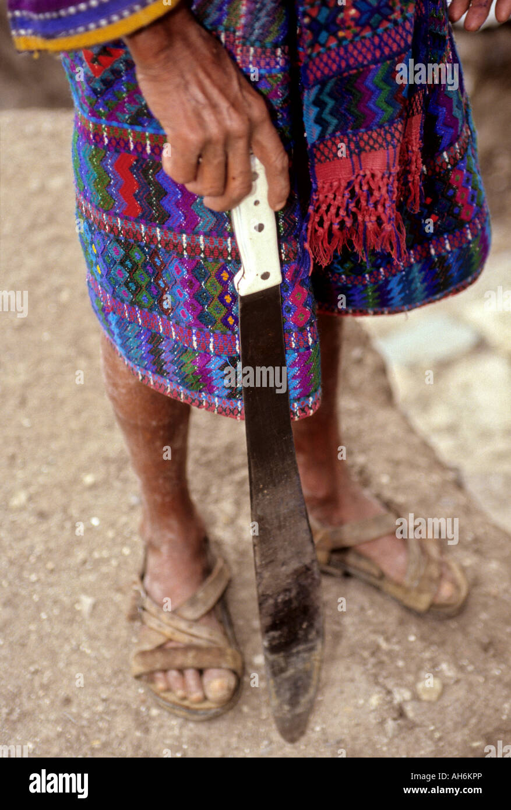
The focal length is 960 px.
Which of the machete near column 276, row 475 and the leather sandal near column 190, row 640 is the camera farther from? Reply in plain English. the leather sandal
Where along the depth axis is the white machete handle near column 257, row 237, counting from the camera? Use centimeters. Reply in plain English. 78.6 cm, roughly.
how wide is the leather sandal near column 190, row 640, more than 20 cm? no
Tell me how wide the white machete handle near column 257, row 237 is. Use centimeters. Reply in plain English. Maybe 3.3 cm.
